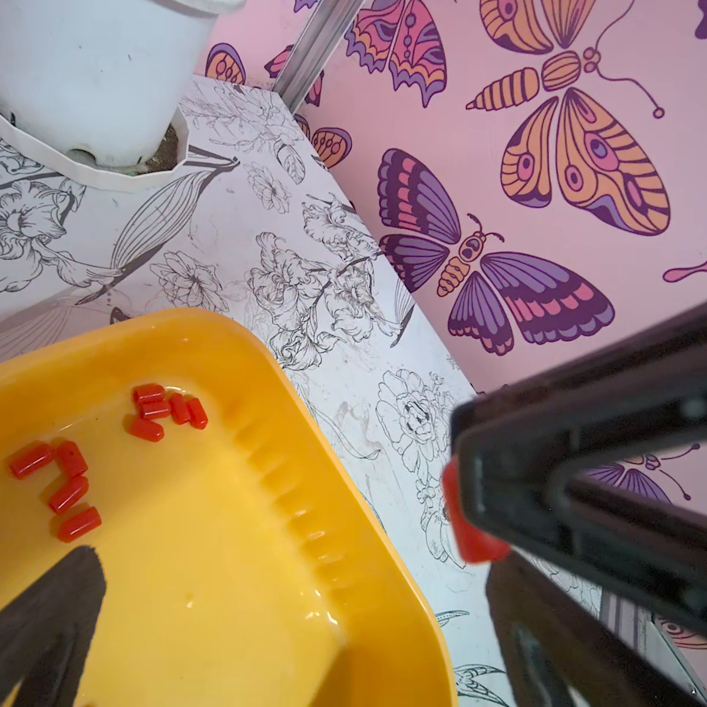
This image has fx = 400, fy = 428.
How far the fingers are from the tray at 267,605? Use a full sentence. The distance from the fingertips to the tray at 267,605 is 164 millimeters.
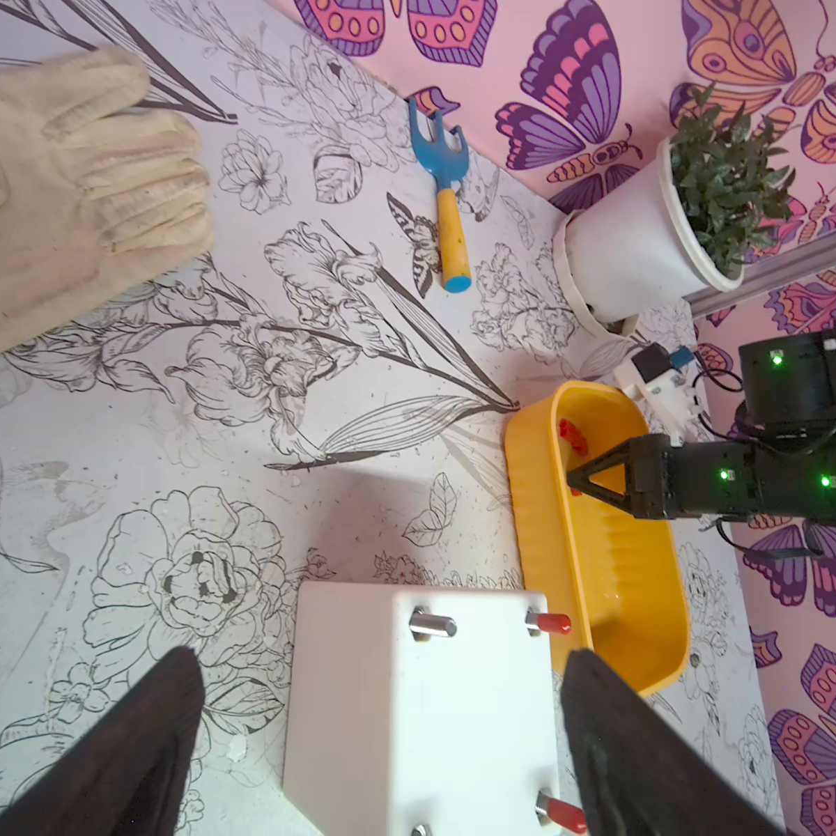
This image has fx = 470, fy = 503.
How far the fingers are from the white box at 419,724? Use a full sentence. The distance from the fingertips to the white box at 419,724 is 135 millimeters.
